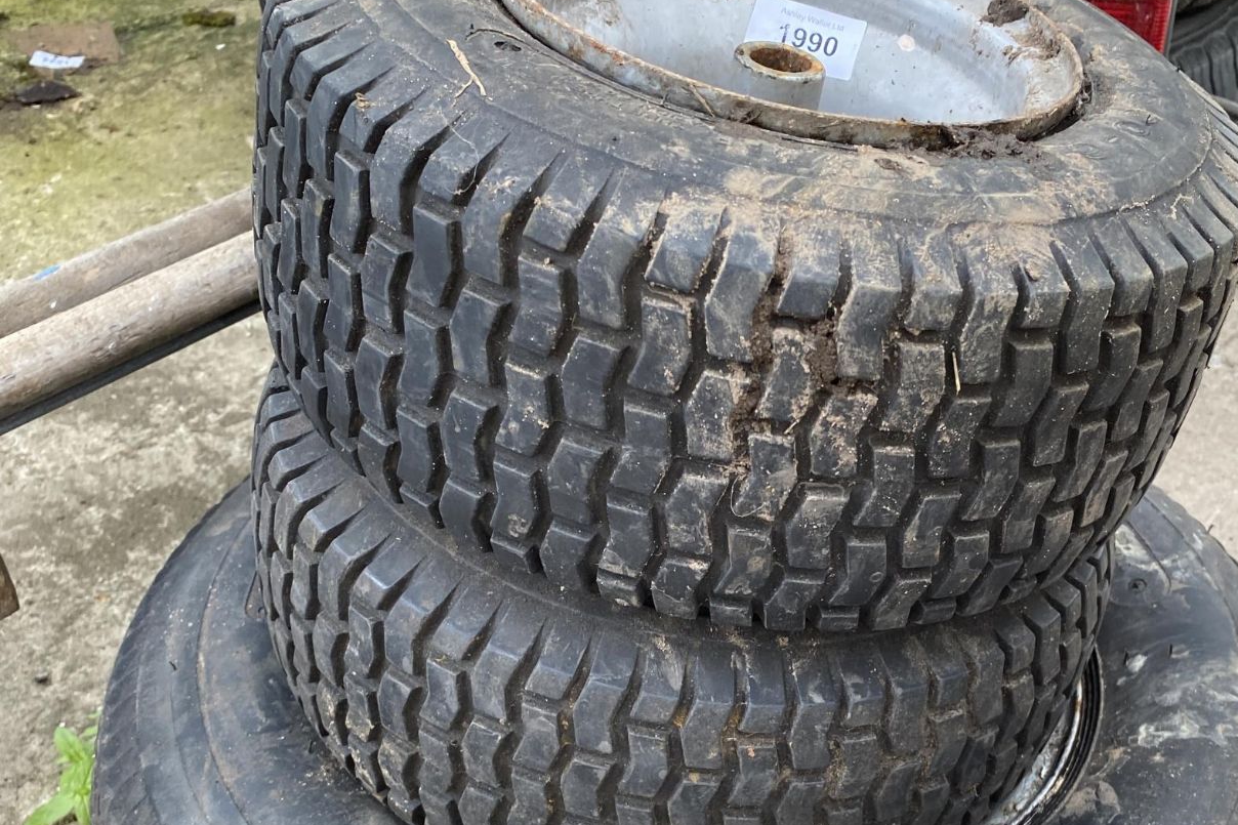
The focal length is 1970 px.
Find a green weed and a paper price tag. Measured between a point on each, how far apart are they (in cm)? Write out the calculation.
Green weed: pixel (68, 783), depth ≈ 122.4 cm
Paper price tag: pixel (808, 32), depth ≈ 103.4 cm
Offset in the image plane ≈ 60.7 cm
Depth offset = 122.4 − 103.4 = 19.0 cm
Straight-line distance = √(offset in the image plane² + depth offset²) = √(60.7² + 19.0²) = 63.6 cm
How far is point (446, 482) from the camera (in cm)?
86.2
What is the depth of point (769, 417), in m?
0.799
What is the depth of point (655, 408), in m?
0.802
